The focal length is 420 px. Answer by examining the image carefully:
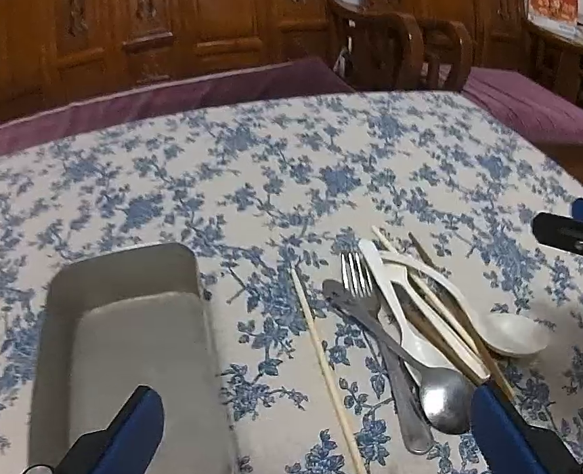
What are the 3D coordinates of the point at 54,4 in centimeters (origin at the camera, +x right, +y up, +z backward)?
(-75.2, 74.7, -101.0)

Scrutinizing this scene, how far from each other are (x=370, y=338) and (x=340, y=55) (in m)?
1.072

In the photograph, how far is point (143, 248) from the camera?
315mm

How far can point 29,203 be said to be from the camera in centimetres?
48.2

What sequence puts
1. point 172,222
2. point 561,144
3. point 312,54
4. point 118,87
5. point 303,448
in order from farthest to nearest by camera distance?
1. point 312,54
2. point 118,87
3. point 561,144
4. point 172,222
5. point 303,448

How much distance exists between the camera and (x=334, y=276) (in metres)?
0.367

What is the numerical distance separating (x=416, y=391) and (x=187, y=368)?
167mm

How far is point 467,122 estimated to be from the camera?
65.2 centimetres

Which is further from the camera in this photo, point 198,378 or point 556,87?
point 556,87

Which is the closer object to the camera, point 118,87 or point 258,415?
point 258,415

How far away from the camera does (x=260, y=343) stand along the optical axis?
30.9 cm

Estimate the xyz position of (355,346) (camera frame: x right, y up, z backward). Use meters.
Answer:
(0.048, -0.083, -0.306)

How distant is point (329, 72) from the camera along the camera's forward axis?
1.170 metres

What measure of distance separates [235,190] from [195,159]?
104 millimetres

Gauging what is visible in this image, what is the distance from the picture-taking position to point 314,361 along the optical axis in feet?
0.971

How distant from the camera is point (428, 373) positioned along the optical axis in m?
0.275

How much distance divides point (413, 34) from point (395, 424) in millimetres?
775

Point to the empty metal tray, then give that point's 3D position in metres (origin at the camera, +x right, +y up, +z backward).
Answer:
[129, 349], at (-0.129, -0.086, -0.302)
